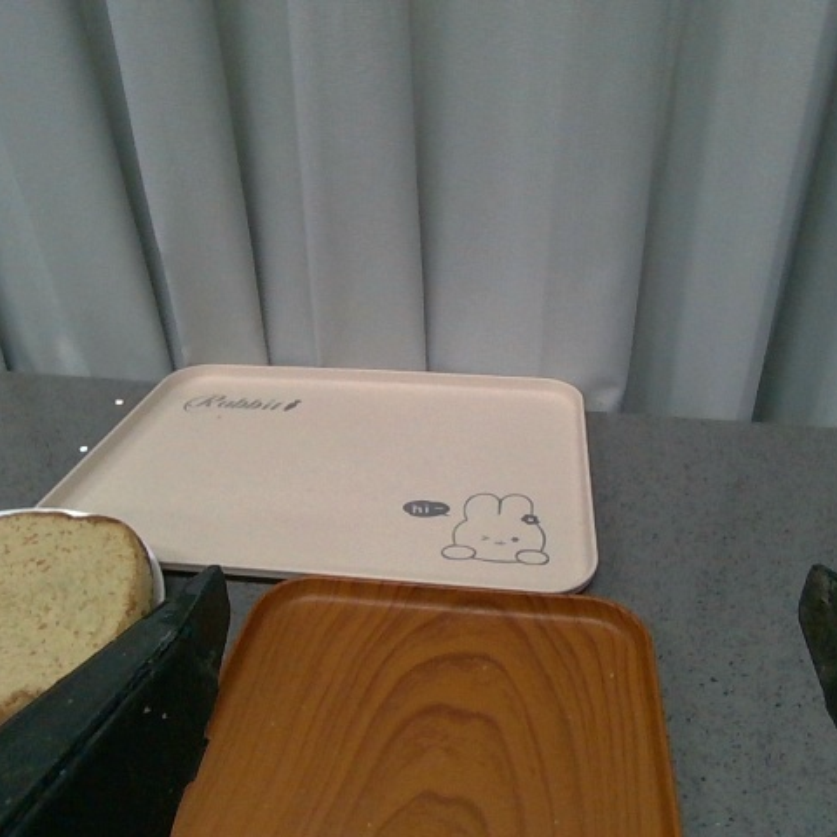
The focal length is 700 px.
[request] How far is the orange wood-grain tray seen at (386, 707) from where the picture was taken in millimetres? Return JSON.
[reply] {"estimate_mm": 351}
[request] From the wrist camera view, is the orange wood-grain tray seen at (386, 707) on the gripper's left side? Return JSON.
[reply] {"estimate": true}
[request] Self-check: in my camera frame, up or down to aim at the orange wood-grain tray seen at (386, 707)? Return JSON.
[reply] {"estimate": "down"}
